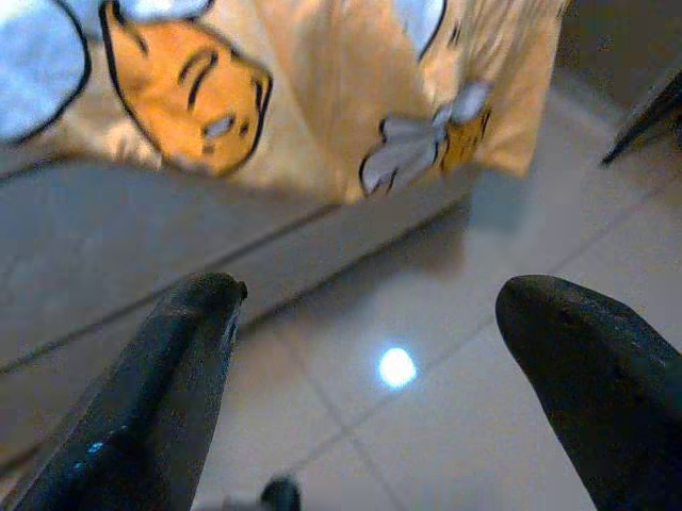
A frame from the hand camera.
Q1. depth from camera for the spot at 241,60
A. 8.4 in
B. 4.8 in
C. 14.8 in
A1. C. 14.8 in

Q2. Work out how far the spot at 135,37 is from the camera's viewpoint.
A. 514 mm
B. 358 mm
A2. B. 358 mm

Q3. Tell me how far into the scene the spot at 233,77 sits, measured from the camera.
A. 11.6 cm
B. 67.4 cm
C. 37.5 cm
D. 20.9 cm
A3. C. 37.5 cm

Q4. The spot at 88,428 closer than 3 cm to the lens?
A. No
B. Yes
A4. A. No

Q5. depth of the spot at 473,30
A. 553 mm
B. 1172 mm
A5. A. 553 mm

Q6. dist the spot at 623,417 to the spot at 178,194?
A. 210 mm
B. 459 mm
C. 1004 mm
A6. B. 459 mm

